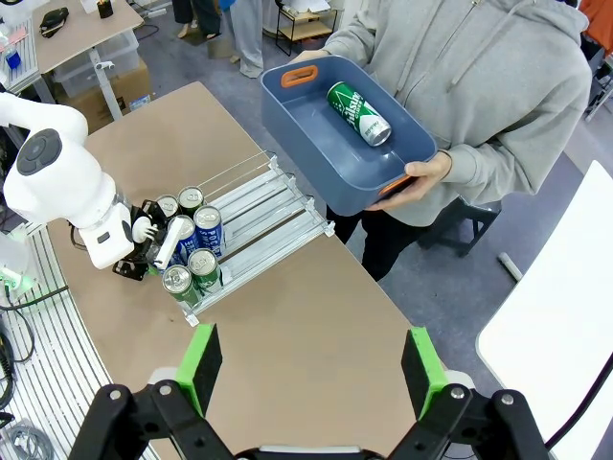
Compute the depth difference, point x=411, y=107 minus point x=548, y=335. -5.0 in
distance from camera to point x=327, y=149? 25.3 in
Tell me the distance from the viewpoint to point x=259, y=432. 23.2 in
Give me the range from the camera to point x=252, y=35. 77.1 in
